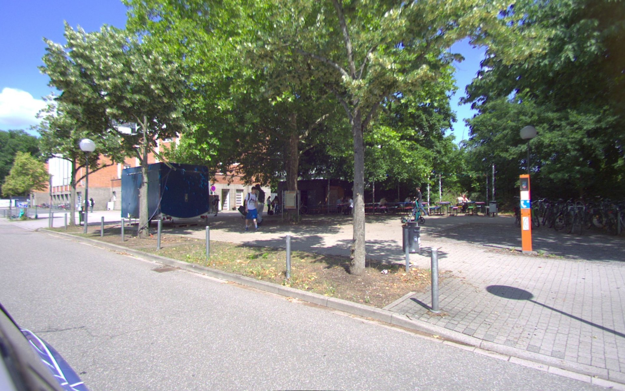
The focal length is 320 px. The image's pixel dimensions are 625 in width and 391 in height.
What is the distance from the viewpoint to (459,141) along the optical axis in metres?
30.8

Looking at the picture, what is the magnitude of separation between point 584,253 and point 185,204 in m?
14.6

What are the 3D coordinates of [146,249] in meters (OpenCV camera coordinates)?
(-4.62, 1.54, 9.29)

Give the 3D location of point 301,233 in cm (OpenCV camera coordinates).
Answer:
(-22, 140, 1194)

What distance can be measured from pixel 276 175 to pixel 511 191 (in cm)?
1921

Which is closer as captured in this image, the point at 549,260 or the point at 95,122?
the point at 549,260

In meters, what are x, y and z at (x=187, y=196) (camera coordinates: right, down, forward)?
(-5.79, 0.08, 15.62)

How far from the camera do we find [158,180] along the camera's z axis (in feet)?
48.4

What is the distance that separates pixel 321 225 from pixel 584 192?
57.9 ft

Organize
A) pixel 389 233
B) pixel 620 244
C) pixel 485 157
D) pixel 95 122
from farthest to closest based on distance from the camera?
1. pixel 485 157
2. pixel 95 122
3. pixel 389 233
4. pixel 620 244

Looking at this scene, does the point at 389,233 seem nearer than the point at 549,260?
No

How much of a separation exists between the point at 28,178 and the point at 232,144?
21.9m

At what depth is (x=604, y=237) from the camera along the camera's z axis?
31.0ft

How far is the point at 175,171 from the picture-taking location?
15195 millimetres

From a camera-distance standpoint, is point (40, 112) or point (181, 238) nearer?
point (181, 238)

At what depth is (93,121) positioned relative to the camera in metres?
12.7

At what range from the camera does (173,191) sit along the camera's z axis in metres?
15.1

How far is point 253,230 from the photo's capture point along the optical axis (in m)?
13.2

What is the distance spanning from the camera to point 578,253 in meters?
7.28

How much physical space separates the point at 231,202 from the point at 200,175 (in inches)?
885

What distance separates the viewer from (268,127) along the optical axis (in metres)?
16.1

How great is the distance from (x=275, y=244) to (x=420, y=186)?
41.6 ft

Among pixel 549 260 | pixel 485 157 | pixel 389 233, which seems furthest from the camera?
pixel 485 157
